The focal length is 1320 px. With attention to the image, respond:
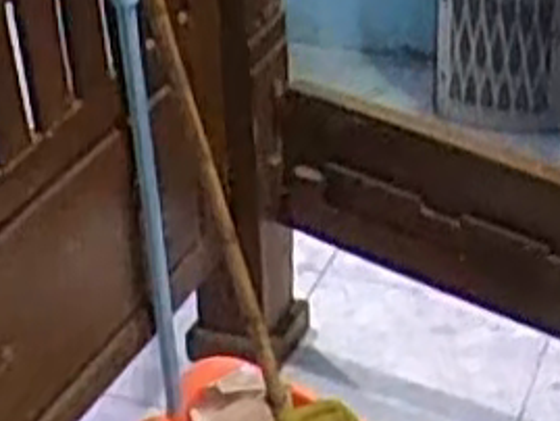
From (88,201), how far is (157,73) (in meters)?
0.181

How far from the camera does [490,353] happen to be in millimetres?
2001

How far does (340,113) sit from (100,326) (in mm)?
527

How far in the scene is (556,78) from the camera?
2.564m

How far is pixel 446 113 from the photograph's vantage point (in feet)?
8.697

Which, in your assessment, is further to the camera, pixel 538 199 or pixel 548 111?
pixel 548 111

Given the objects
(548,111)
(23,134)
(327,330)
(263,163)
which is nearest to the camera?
(23,134)

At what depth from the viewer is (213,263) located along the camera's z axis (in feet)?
5.662

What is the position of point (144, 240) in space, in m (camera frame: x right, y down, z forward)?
(-0.172, 0.038, 1.681)

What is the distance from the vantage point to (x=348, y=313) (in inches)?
84.30

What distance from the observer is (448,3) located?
2502 millimetres

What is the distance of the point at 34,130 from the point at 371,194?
17.57 inches

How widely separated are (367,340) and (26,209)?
30.56 inches

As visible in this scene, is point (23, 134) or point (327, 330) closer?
point (23, 134)

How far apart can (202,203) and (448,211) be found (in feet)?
1.037

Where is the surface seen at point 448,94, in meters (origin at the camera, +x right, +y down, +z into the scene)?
(0.328, -0.224, 2.593)

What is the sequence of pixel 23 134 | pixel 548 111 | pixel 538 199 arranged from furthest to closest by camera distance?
pixel 548 111 > pixel 538 199 > pixel 23 134

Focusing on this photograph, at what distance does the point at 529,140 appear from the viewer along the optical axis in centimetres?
257.2

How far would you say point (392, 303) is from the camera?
2.138 m

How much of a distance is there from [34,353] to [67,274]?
10.2 cm

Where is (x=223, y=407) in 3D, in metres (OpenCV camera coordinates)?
(-0.079, 0.276, 1.847)

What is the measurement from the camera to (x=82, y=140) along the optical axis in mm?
1513

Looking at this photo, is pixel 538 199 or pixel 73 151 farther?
pixel 538 199
